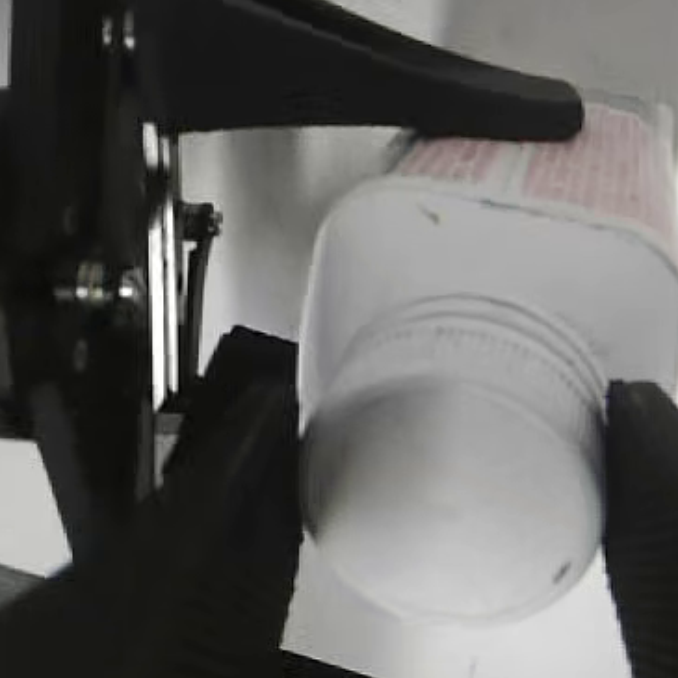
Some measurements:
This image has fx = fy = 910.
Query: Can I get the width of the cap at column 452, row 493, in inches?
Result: 1.4
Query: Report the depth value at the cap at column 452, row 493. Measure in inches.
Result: 4.3
